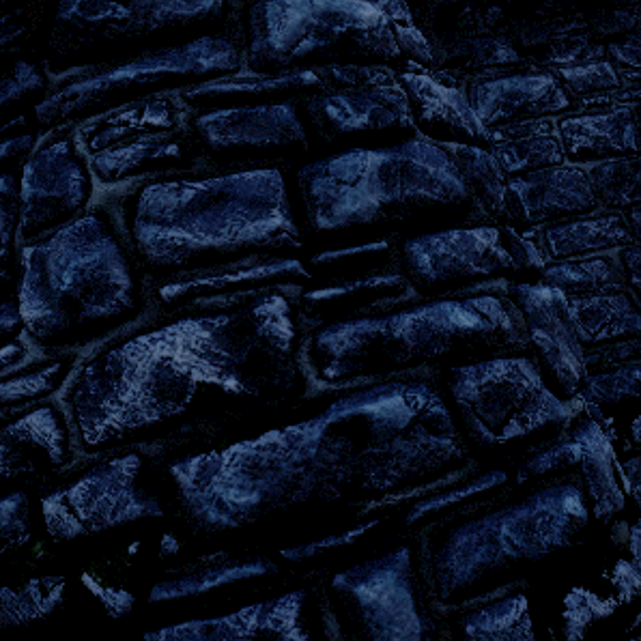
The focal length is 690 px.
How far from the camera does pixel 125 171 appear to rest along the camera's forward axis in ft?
10.4

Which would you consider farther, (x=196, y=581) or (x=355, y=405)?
(x=355, y=405)

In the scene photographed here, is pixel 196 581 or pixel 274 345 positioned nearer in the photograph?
pixel 196 581

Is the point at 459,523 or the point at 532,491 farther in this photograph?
the point at 532,491

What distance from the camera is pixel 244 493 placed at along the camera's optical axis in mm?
2830

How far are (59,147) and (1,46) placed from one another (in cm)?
96

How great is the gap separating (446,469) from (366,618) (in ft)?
2.57

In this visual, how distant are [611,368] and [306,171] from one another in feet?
18.7

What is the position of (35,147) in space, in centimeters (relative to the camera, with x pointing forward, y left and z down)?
(355, 158, -96)

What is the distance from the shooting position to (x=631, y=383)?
26.8 ft

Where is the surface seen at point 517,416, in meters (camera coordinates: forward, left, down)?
(3.63, -0.90, 0.46)

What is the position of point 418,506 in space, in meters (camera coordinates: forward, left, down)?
(3.23, -0.40, 0.83)

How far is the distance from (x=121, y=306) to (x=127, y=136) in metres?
0.93

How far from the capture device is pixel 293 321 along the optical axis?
3246 millimetres

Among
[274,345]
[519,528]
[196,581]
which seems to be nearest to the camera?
[196,581]

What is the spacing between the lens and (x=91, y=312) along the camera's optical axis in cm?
299

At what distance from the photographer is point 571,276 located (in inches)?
327

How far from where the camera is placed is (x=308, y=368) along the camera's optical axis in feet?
10.4

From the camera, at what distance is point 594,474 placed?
384 cm

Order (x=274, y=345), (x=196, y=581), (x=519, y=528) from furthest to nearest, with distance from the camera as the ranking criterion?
(x=519, y=528), (x=274, y=345), (x=196, y=581)

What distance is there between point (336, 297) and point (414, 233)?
0.72 meters

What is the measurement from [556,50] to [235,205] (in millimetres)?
7034

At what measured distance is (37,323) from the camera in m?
3.03
